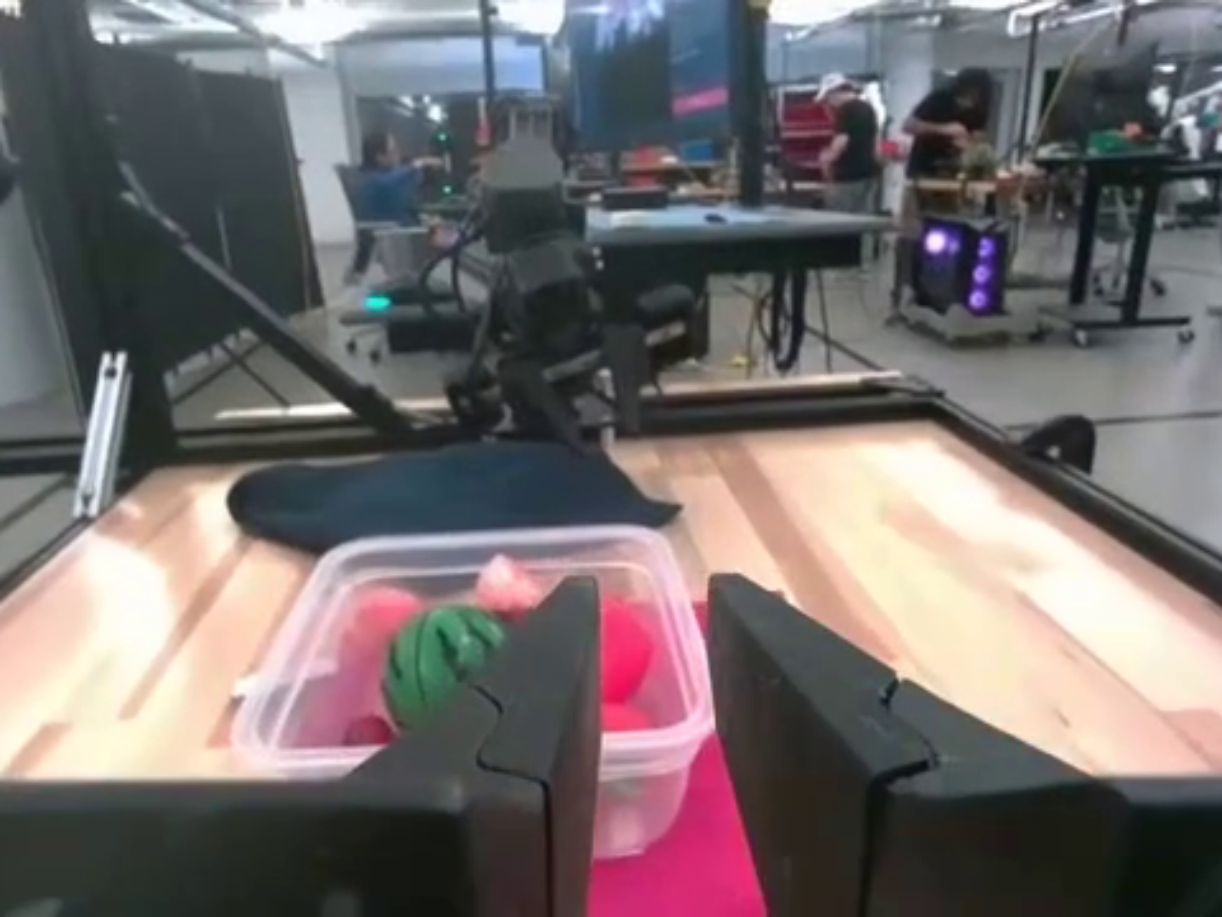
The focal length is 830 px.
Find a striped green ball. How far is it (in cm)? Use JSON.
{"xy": [446, 645], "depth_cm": 34.4}
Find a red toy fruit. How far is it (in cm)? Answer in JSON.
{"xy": [627, 640], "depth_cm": 36.3}
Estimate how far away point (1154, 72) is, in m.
3.647
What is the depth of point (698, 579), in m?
0.510
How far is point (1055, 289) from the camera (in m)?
4.218
